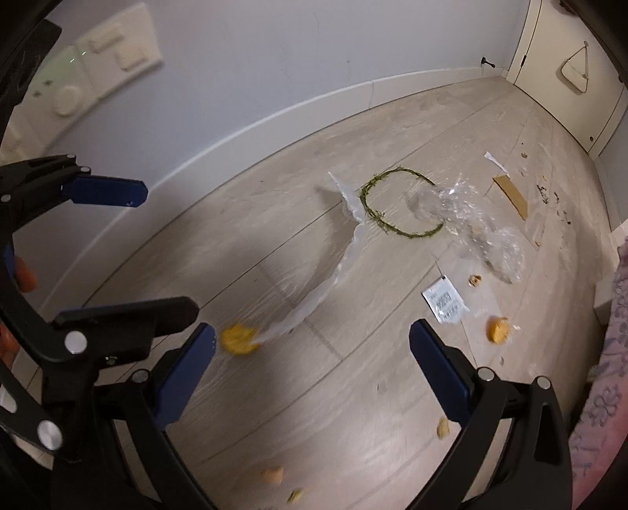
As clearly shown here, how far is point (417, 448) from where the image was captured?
8.07 inches

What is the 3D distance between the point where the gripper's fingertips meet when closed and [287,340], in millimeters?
156

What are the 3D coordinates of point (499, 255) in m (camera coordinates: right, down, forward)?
(0.320, -0.008, 0.313)

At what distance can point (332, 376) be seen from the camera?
0.252 metres

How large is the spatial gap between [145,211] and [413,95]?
2.363 feet

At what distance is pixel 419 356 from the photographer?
0.100 m

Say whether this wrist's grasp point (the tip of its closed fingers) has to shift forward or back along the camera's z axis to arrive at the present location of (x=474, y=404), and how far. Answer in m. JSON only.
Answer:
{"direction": "back", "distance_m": 0.073}

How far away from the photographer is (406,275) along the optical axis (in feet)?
0.992

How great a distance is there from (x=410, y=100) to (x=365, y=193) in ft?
1.368

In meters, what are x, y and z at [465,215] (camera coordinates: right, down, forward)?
(0.264, -0.076, 0.344)

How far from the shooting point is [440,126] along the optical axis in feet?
1.510

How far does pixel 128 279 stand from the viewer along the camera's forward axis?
304 mm

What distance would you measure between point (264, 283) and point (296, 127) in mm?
292

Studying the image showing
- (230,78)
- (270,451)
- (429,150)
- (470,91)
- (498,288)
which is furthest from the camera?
(470,91)

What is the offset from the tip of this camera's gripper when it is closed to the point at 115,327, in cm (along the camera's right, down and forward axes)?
(-6.7, -1.4, -7.2)

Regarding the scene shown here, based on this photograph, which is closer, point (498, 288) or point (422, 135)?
point (498, 288)

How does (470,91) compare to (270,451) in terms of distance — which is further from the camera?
(470,91)

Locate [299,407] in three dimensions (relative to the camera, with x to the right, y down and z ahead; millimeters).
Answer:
(-14, 168, 237)

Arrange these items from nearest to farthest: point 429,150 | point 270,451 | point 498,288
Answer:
point 270,451 < point 498,288 < point 429,150

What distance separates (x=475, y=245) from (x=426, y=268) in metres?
0.112

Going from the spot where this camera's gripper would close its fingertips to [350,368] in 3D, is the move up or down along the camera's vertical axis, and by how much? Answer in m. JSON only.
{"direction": "down", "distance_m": 0.089}

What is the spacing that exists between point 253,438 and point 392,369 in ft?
0.611

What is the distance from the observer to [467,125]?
47.7cm

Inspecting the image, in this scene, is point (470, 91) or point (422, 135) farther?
point (470, 91)

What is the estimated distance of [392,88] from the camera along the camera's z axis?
462 millimetres

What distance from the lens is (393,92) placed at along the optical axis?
1.564 feet

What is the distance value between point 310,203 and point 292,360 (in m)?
0.224
